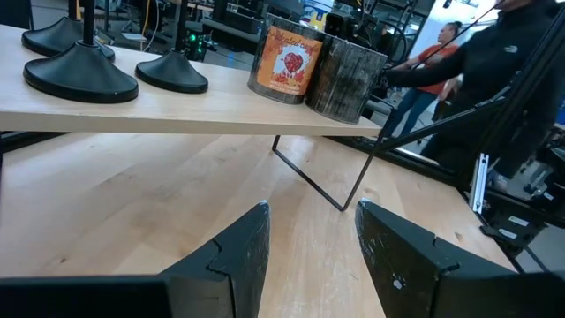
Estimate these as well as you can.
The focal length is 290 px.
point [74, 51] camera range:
18.8 centimetres
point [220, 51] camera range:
117.7 centimetres
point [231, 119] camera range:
24.4 centimetres
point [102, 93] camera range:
18.9 centimetres
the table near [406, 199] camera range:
57.4 centimetres
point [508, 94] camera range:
63.9 centimetres
